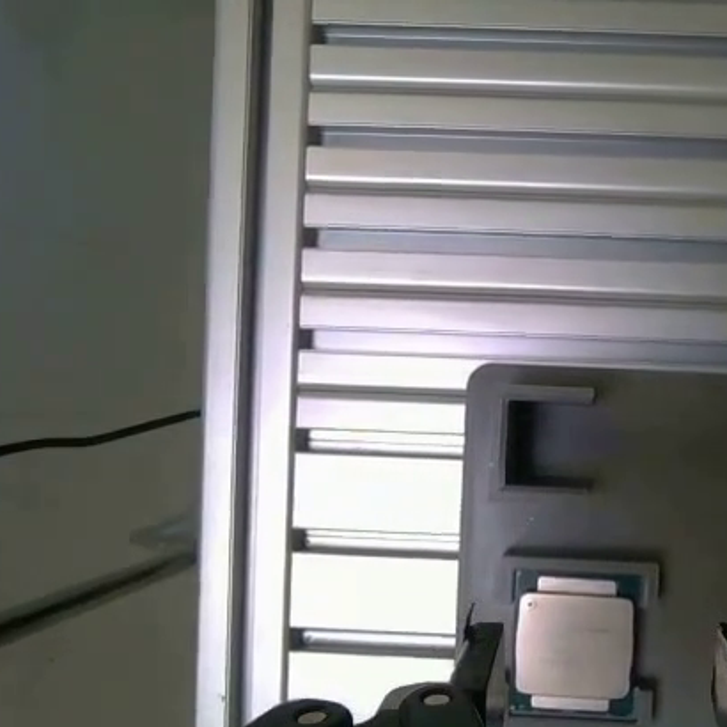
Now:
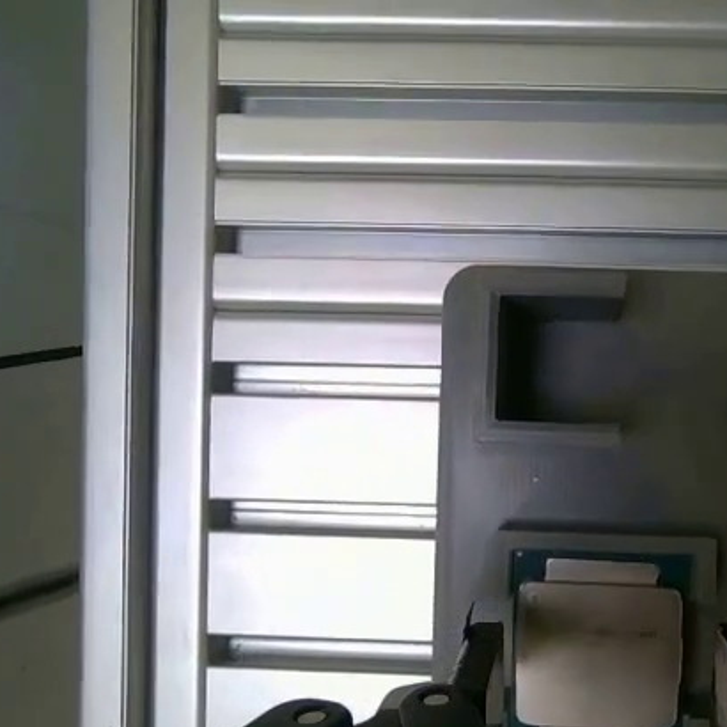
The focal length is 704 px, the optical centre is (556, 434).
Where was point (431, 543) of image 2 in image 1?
[456, 562]
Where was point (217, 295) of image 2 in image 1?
[300, 379]
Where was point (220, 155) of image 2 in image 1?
[304, 277]
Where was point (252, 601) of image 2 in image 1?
[322, 603]
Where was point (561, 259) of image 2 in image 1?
[552, 358]
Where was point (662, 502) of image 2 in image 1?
[622, 536]
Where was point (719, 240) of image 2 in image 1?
[666, 346]
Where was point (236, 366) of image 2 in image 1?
[312, 430]
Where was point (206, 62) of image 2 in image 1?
[295, 213]
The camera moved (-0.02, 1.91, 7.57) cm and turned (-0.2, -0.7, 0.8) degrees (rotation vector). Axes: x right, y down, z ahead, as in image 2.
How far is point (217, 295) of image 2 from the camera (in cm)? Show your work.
Same point in image 1: (300, 379)
Lens distortion: small
Without the rotation = (300, 379) rotated by (0.2, 0.7, -0.8) degrees = (309, 380)
Disparity in x = 309 − 217 = 92 px
Pixels from centre = 309 − 556 = -247 px
Depth = (focal length × move right − pixels from centre × move ahead) / disparity = (704 × (-0.02) − (-247) × 7.57) / 92 = (-14.08 − (-1869.79)) / 92 = 1855.71 / 92 = 20.2 cm
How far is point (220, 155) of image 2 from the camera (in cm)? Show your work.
Same point in image 1: (304, 277)
Lens distortion: small
Without the rotation = (304, 277) rotated by (0.2, 0.7, -0.8) degrees = (311, 279)
Disparity in y = 279 − 155 = 124 px
Pixels from centre = 279 − 434 = -155 px
Depth = (focal length × move down − pixels from centre × move ahead) / disparity = (704 × 1.91 − (-155) × 7.57) / 124 = (1344.64 − (-1173.35)) / 124 = 2517.99 / 124 = 20.3 cm
